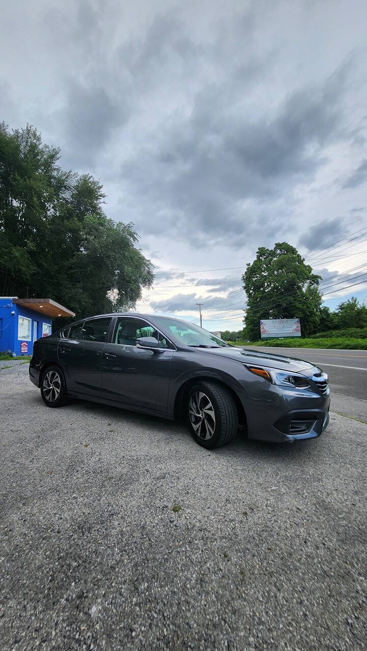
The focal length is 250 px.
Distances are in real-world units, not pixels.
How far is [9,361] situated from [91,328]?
9893mm

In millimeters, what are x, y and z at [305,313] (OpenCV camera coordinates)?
(19430, -1910, 40062)

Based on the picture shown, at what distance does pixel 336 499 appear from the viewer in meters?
1.74

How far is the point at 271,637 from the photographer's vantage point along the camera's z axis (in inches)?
36.4

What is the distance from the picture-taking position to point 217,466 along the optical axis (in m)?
2.15

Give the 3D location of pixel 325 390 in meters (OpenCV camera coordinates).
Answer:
(1.40, 0.65, 2.49)

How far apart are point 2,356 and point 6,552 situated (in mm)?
14657

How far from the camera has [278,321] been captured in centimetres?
3950

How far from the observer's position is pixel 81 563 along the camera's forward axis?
1.23 metres

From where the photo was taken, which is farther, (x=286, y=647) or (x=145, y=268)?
(x=145, y=268)

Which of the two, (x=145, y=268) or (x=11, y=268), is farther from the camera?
(x=145, y=268)

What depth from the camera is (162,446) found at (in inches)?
99.2

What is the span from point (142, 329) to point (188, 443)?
4.80 ft

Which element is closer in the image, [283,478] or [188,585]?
[188,585]

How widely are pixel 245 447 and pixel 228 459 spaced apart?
1.03 feet

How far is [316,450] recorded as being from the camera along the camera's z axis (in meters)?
2.50

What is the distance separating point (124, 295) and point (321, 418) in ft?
76.8

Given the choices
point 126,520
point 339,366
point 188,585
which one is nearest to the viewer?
point 188,585

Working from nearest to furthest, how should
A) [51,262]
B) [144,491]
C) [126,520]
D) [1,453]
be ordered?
[126,520], [144,491], [1,453], [51,262]

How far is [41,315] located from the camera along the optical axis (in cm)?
1855

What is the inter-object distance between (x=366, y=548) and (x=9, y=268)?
2191 cm

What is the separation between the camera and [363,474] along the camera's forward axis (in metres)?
2.09

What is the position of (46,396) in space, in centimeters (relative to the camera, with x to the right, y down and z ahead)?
(-208, 109, 381)
